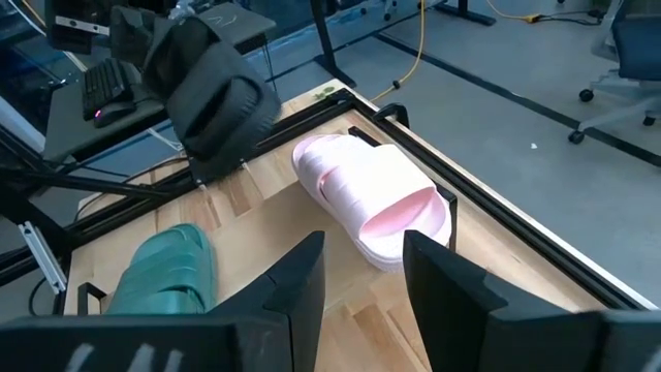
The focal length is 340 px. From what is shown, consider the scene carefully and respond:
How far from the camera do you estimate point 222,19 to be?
4.186ft

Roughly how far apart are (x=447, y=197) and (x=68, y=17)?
1.483 ft

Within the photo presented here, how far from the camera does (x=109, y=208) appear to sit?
2.519 ft

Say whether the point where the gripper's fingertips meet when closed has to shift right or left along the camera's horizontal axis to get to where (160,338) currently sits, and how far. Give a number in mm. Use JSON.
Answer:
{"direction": "left", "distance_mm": 29}

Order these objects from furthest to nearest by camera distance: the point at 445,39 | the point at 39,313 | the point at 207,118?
1. the point at 445,39
2. the point at 39,313
3. the point at 207,118

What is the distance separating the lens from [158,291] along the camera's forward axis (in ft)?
1.008

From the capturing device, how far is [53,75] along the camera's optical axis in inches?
123.81

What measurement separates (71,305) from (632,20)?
225.9 cm

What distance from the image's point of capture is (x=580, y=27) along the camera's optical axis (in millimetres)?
2679

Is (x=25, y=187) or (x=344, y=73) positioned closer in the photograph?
(x=25, y=187)

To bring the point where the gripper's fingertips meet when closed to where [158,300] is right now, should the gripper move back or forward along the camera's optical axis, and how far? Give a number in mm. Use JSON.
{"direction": "forward", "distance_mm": 180}

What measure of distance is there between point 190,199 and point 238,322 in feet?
2.604

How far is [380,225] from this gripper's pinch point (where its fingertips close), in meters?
0.216

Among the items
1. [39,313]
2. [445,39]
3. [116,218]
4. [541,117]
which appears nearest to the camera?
[39,313]

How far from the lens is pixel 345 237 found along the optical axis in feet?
1.340

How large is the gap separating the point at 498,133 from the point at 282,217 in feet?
6.271

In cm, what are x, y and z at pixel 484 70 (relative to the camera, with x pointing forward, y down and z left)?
(255.2, -89.0, -112.7)

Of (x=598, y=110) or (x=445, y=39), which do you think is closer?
(x=598, y=110)

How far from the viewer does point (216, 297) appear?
1.255ft

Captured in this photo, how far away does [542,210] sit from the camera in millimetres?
1584

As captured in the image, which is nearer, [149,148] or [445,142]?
[445,142]

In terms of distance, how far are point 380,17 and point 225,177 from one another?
11.875ft

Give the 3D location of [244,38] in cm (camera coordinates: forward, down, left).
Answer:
(109.1, -48.5, 30.4)

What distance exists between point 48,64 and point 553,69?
169.18 inches

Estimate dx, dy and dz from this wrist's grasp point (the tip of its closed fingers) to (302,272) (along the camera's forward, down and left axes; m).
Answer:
(-0.035, 0.000, 0.018)

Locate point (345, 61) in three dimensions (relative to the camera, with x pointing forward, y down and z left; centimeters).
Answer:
(321.9, -120.7, -7.8)

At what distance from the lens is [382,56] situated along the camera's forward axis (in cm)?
311.0
